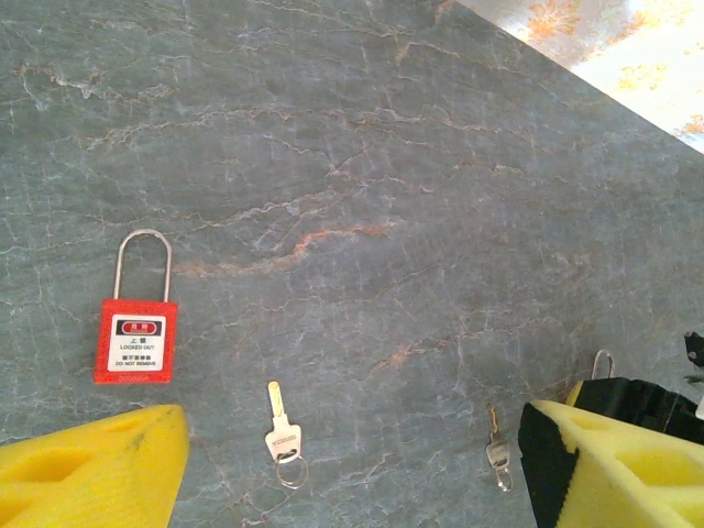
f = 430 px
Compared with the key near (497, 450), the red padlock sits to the left in the photo.
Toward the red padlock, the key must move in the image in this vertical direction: up.
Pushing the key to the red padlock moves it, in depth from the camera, closer
